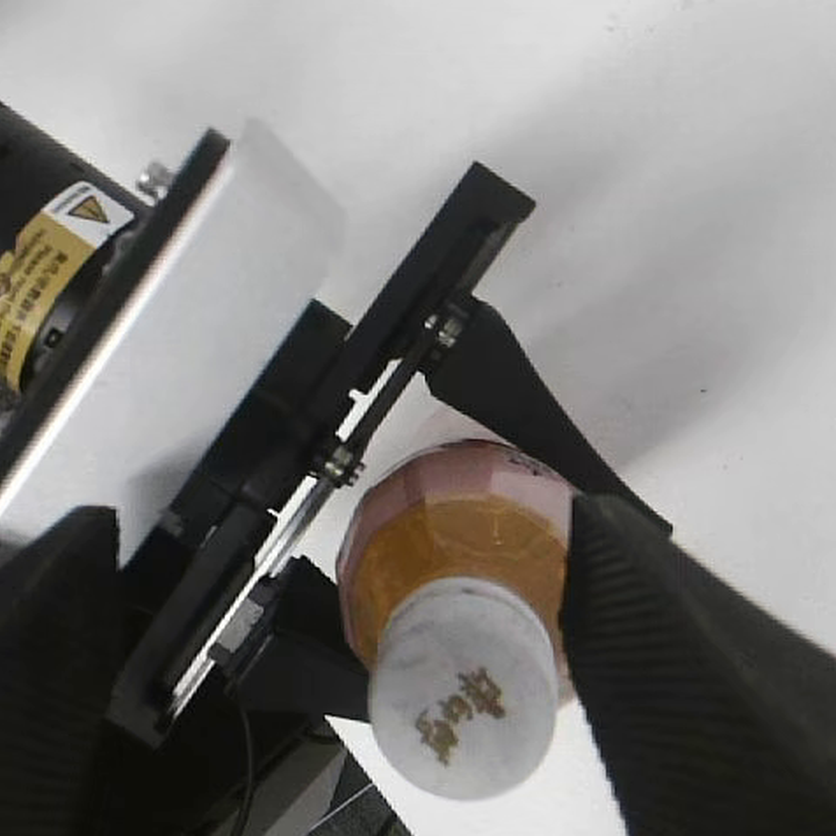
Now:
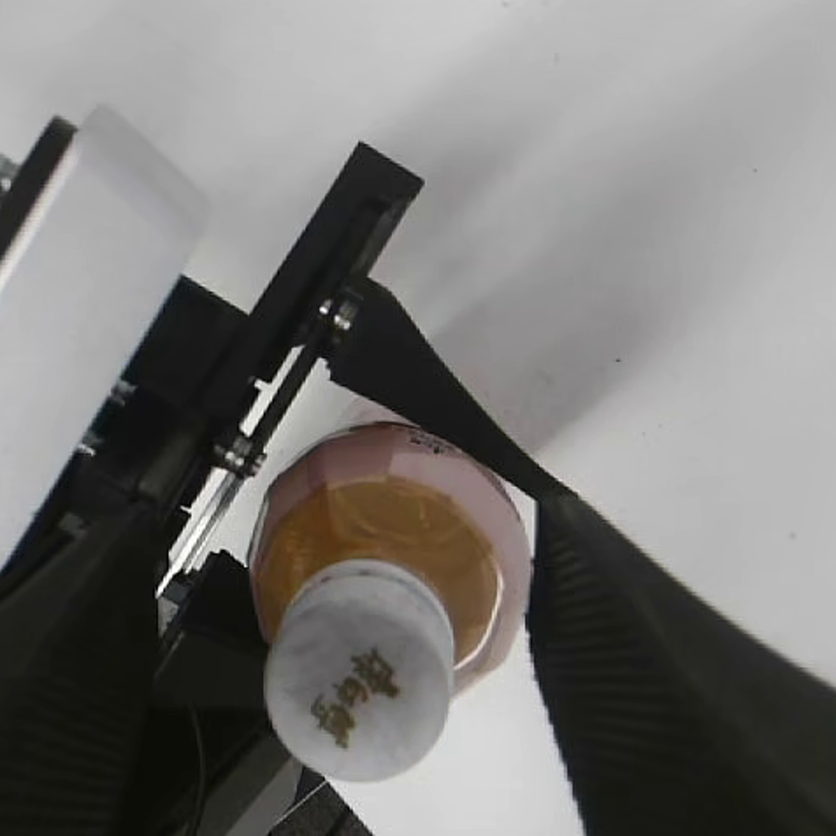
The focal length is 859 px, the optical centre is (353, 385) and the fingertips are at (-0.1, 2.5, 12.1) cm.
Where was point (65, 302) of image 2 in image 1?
[208, 310]
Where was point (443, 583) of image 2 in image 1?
[541, 605]
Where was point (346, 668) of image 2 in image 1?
[453, 685]
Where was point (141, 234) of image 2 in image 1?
[284, 248]
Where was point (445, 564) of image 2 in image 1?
[542, 586]
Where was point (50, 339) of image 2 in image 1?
[190, 344]
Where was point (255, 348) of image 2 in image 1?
[359, 360]
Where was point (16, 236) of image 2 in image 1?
[167, 244]
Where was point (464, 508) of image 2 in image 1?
[562, 531]
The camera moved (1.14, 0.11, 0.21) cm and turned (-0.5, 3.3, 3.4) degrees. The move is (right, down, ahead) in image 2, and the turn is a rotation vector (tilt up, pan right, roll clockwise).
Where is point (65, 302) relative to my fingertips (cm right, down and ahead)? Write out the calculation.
Match in image 1: (208, 310)
Lens distortion: small
Without the rotation = (208, 310) rotated by (0.5, -3.3, -3.4) degrees = (152, 312)
Parallax in x = 152 - 65 = 87 px
Pixels from centre = 152 - 353 = -201 px
Depth = (focal length * move right - pixels from centre * move ahead) / parallax = (859 * 1.14 - (-201) * 0.21) / 87 = (979.26 - (-42.21)) / 87 = 1021.47 / 87 = 11.7 cm
Right of the camera = (x - centre x) * depth / focal length = (65 - 353) * 11.7 / 859 = -3.9 cm
Down from the camera = (y - centre y) * depth / focal length = (302 - 385) * 11.7 / 859 = -1.1 cm
Offset = (right, down, depth) - fingertips = (-3.9, -1.1, 11.7) - (-0.1, 2.5, 12.1) = (-3.8, -3.6, -0.4) cm
Would closing now pinch that exact spot? no
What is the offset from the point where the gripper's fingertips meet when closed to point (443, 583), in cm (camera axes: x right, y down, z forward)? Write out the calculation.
Match in image 1: (541, 605)
Lens distortion: small
Without the rotation = (541, 605) rotated by (0.5, -3.3, -3.4) degrees = (502, 585)
Parallax in x = 502 - 443 = 59 px
Pixels from centre = 502 - 353 = 149 px
Depth = (focal length * move right - pixels from centre * move ahead) / parallax = (859 * 1.14 - 149 * 0.21) / 59 = (979.26 - 31.29) / 59 = 947.97 / 59 = 16.1 cm
Right of the camera = (x - centre x) * depth / focal length = (443 - 353) * 16.1 / 859 = 1.7 cm
Down from the camera = (y - centre y) * depth / focal length = (583 - 385) * 16.1 / 859 = 3.7 cm
Offset = (right, down, depth) - fingertips = (1.7, 3.7, 16.1) - (-0.1, 2.5, 12.1) = (1.8, 1.2, 4.0) cm
Would closing now pinch that exact spot? no
